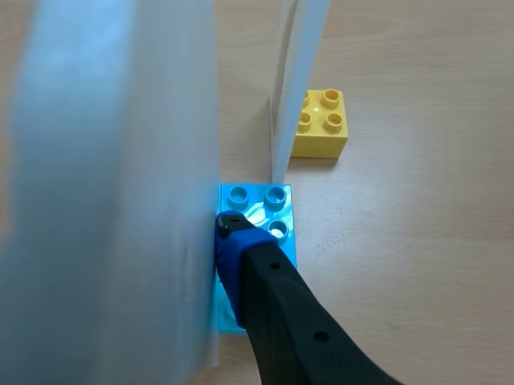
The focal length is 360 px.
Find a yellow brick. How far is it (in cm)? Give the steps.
Pixel: (321, 136)
Edges: (319, 156), (321, 89)
Size in pixels = √((321 − 319)² + (156 − 89)²) = 67 px
Actual size ≈ 3.8 cm
Distance = focal length × actual size / size in pixels = 360 × 3.8 / 67 = 20.4 cm
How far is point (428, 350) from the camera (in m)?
0.168
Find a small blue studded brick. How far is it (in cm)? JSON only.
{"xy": [265, 204], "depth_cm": 15.3}
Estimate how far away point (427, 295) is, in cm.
17.9
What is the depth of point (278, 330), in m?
0.074
